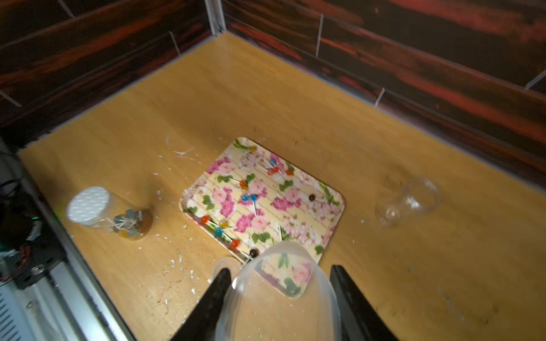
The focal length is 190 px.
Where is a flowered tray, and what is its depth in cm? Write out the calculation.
Location: (296, 212)
Opposite edges: (203, 174), (325, 248)
Size in pixels = √((325 − 203)² + (248 − 174)²) = 143 px
Real size ≈ 29.8 cm
Distance from the camera = focal length × real size / size in pixels = 190 × 29.8 / 143 = 39.6 cm
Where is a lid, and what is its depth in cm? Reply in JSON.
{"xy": [88, 204], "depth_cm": 28.4}
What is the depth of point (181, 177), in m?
0.44
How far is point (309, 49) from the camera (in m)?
0.60
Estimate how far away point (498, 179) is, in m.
0.45
